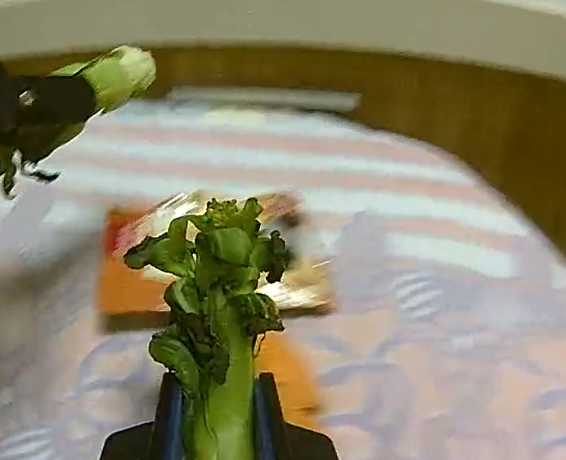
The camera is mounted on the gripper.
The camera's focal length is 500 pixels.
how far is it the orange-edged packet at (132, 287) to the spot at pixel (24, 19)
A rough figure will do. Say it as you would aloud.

two hundred sixty-four millimetres

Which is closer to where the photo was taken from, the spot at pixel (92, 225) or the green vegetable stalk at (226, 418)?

the green vegetable stalk at (226, 418)

